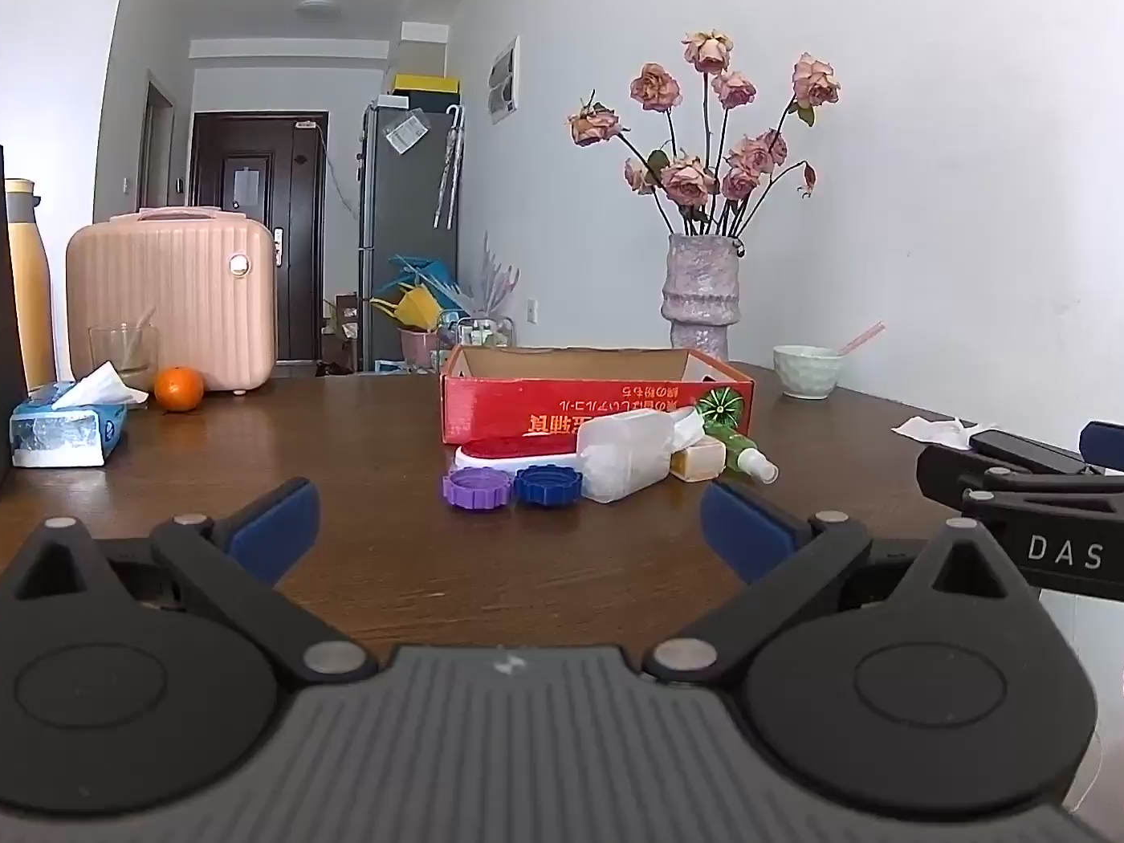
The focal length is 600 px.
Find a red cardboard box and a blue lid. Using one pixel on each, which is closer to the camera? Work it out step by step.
Red cardboard box: at (513, 392), depth ≈ 59.5 cm
Blue lid: at (544, 486), depth ≈ 45.4 cm
Compare the depths: 45.4 < 59.5
Answer: blue lid
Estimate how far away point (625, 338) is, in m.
1.676
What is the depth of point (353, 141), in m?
4.830
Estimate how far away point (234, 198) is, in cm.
456.5
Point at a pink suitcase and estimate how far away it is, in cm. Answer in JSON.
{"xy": [201, 265], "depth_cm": 70.2}
